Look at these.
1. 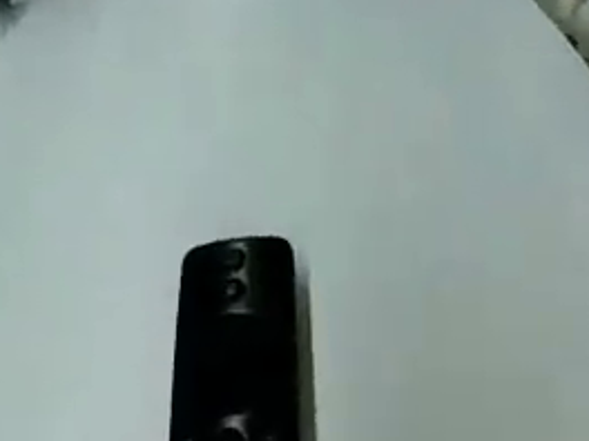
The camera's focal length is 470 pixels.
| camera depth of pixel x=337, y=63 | 9.7 in |
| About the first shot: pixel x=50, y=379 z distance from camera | 5.3 in |
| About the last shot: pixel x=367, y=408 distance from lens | 5.3 in |
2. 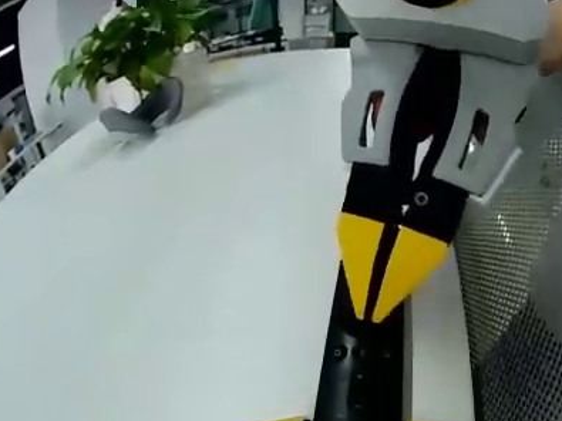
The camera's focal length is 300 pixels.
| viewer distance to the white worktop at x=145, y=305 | 7.5 in |
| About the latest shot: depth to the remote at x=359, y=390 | 4.3 in |
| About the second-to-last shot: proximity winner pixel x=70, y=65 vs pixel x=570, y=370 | pixel x=570, y=370 |
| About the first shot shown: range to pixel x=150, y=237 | 6.7 in |
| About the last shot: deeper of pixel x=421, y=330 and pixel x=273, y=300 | pixel x=273, y=300 |
